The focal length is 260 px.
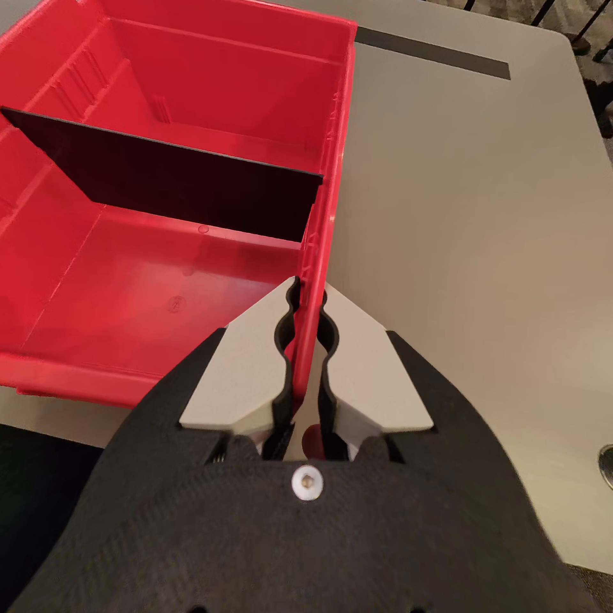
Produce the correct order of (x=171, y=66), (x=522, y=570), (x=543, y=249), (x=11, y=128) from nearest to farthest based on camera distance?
(x=522, y=570)
(x=11, y=128)
(x=171, y=66)
(x=543, y=249)

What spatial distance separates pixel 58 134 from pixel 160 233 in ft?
0.269

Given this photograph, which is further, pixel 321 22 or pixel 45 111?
pixel 321 22

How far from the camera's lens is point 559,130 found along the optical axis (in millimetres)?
344

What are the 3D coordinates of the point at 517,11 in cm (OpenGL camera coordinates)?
(171.2, 239.4, -208.8)

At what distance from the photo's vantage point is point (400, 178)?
0.285 meters

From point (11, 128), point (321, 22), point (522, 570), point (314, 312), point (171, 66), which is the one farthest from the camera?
point (171, 66)

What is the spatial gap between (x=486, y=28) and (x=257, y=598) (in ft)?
2.366

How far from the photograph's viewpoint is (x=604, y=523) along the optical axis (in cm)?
17.7

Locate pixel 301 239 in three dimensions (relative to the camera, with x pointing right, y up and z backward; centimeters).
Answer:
(-0.4, 5.6, -21.5)

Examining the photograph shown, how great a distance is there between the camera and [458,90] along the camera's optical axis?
361mm

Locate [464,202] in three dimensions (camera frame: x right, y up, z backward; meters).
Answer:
(0.171, 0.113, -0.279)

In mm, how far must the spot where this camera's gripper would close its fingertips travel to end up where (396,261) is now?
127

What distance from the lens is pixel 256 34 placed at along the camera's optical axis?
0.692 ft

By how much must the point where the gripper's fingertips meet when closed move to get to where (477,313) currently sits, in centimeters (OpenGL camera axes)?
(15.2, -2.1, -7.7)

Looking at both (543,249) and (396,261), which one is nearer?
(396,261)

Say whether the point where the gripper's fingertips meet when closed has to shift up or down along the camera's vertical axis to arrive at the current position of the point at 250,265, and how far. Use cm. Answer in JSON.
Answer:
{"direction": "up", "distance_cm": 2.0}

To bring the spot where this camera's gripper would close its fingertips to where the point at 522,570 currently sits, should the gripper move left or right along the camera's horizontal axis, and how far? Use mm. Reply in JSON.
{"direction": "right", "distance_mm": 33}

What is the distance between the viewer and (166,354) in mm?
187

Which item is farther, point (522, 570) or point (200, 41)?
point (200, 41)

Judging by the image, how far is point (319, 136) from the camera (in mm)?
268

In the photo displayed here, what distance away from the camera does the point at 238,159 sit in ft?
0.518

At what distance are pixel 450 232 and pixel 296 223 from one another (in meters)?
0.167

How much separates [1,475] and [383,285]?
0.365 metres

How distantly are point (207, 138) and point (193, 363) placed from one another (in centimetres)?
28.3

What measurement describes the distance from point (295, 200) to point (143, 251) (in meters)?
0.137

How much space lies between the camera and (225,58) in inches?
8.88
